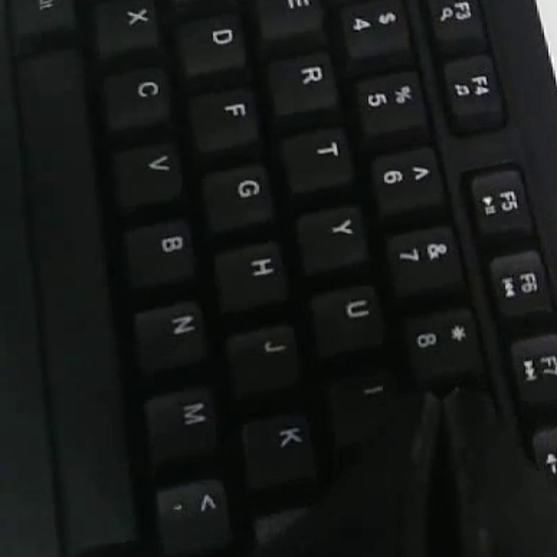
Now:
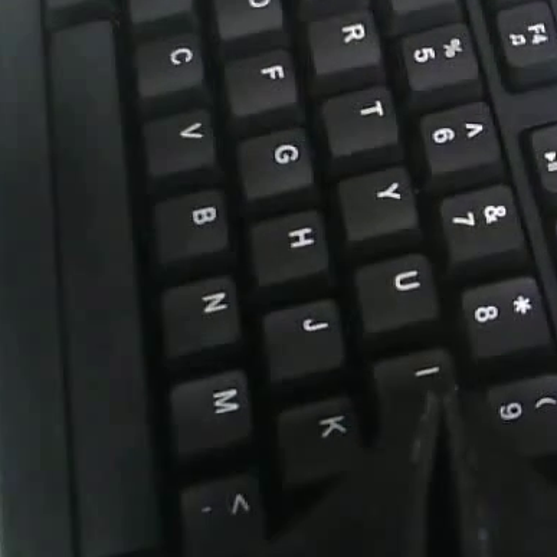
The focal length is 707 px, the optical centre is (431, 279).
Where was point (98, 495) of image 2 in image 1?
[80, 498]
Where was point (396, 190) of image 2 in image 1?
[349, 226]
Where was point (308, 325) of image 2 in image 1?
[268, 347]
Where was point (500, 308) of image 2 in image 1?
[438, 336]
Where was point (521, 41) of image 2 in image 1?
[465, 91]
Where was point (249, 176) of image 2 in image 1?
[214, 209]
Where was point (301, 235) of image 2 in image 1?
[262, 264]
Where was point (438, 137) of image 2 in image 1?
[387, 178]
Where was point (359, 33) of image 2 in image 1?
[316, 76]
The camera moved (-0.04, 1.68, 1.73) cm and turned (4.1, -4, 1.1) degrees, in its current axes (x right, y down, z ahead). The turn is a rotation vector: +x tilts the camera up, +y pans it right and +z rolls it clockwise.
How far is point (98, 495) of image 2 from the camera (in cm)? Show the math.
Same point in image 1: (80, 498)
Lens distortion: small
Corrected for the turn = (80, 498) rotated by (-4.1, 4, -1.1) degrees = (136, 553)
Shift in y = 553 - 495 = 58 px
Pixels from centre = 553 - 279 = 274 px
Depth = (focal length * move down - pixels from centre * move ahead) / shift = (707 * 1.68 - 274 * 1.73) / 58 = (1187.76 - 474.02) / 58 = 713.74 / 58 = 12.3 cm
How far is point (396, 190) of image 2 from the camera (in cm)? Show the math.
Same point in image 1: (349, 226)
Lens distortion: small
Corrected for the turn = (349, 226) rotated by (-4.1, 4, -1.1) degrees = (398, 278)
Shift in y = 278 - 190 = 88 px
Pixels from centre = 278 - 279 = -1 px
Depth = (focal length * move down - pixels from centre * move ahead) / shift = (707 * 1.68 - (-1) * 1.73) / 88 = (1187.76 - (-1.73)) / 88 = 1189.49 / 88 = 13.5 cm
